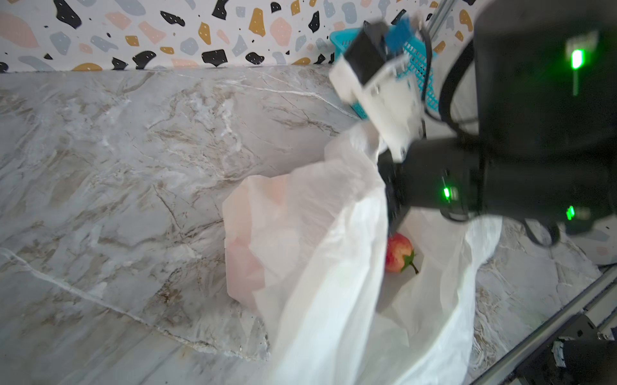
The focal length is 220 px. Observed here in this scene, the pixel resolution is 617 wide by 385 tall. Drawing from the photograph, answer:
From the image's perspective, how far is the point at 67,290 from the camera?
26.5 centimetres

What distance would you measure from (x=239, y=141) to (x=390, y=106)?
32.6 cm

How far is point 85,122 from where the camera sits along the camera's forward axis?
380 mm

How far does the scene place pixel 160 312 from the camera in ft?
0.895

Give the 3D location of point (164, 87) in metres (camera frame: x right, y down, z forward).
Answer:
(-0.295, -0.228, 0.455)

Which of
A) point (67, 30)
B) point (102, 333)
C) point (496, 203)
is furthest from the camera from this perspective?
point (67, 30)

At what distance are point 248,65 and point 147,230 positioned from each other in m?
0.469

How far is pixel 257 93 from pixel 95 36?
12.41 inches

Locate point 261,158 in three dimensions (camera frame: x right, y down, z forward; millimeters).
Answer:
(-83, -80, 418)

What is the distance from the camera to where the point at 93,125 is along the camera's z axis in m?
0.379

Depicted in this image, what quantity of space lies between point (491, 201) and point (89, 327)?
41.3cm

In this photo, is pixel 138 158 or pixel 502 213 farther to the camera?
pixel 138 158

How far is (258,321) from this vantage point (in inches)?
11.43

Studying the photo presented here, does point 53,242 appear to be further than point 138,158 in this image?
No

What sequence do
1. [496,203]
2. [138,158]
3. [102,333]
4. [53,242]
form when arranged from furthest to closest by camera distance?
[138,158] → [53,242] → [102,333] → [496,203]

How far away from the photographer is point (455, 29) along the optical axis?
0.650m

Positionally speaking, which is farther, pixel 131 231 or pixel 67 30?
pixel 67 30

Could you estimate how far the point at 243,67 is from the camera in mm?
541

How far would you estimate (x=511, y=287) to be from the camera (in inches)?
15.53

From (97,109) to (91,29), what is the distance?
153 millimetres

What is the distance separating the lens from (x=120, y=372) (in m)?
0.240

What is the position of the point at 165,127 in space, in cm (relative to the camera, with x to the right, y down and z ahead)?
(-26.3, -13.4, 40.8)
